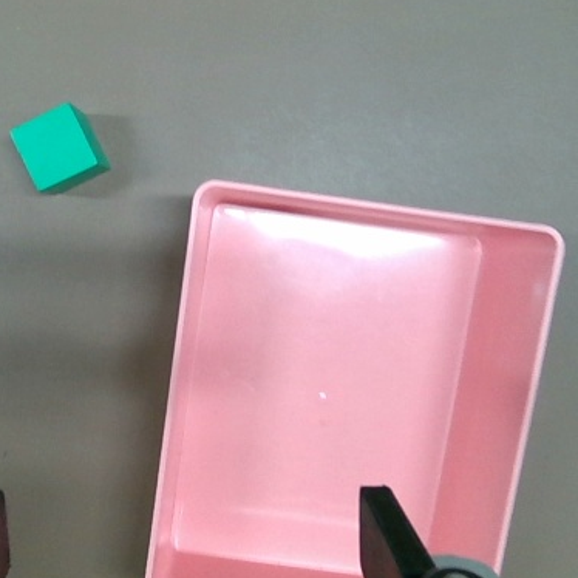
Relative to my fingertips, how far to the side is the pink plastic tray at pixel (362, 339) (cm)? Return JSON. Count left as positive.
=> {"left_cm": -12.8}
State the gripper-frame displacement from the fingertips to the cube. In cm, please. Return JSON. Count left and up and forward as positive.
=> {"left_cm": 10.3, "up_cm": 12.1, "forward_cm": 28.0}
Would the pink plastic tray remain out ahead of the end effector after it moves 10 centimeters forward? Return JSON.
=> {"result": true}
